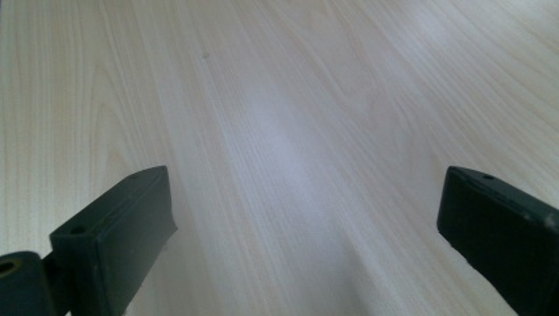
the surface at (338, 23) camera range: 23.8 centimetres.
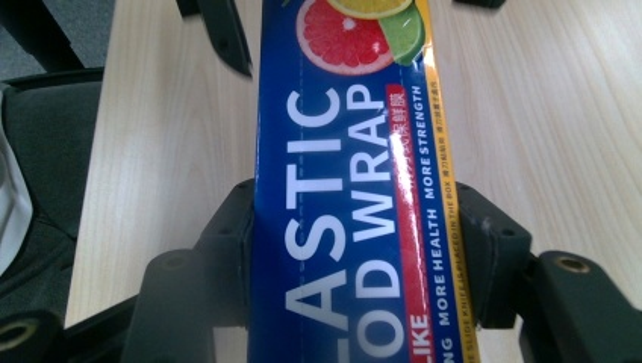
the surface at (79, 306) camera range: 18.6 centimetres.
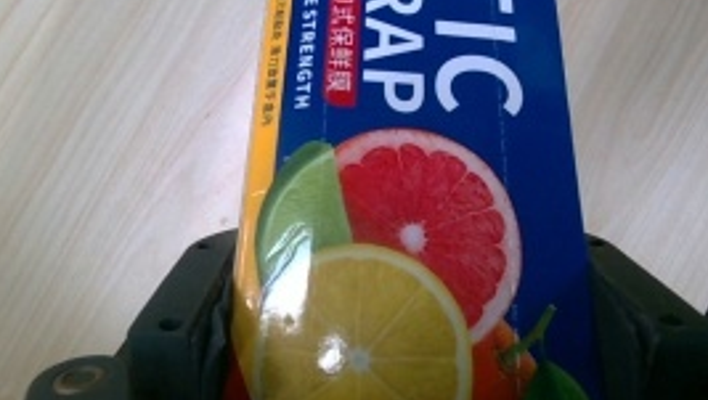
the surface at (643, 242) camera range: 28.9 centimetres.
